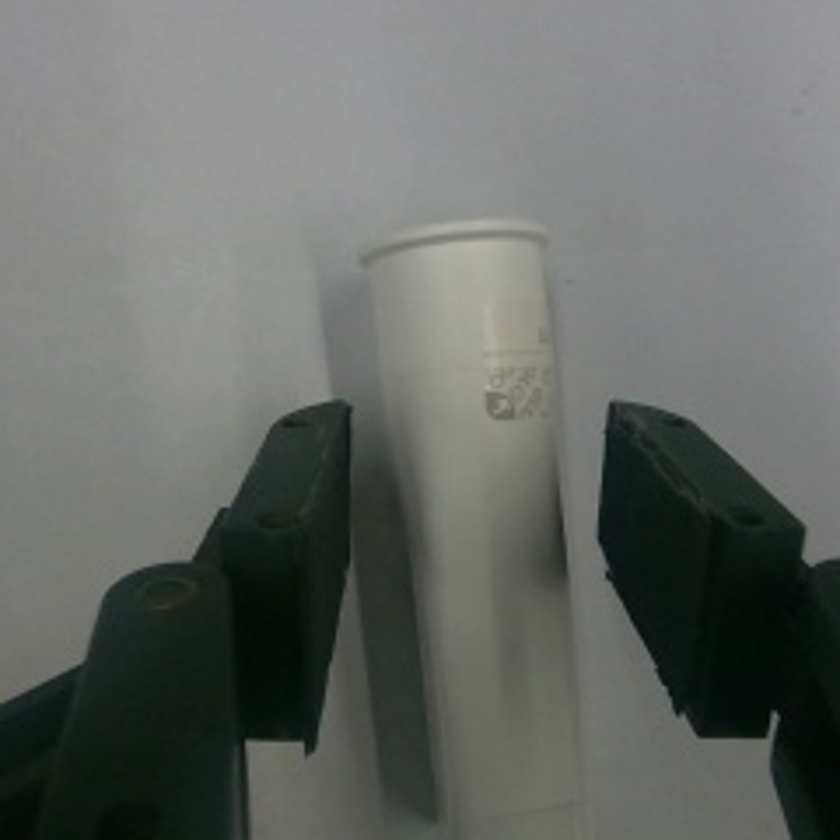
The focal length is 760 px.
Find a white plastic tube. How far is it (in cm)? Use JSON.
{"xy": [456, 271], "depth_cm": 9.5}
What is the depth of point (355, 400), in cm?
11.8
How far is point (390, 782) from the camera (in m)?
0.117
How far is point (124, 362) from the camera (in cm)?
11.5
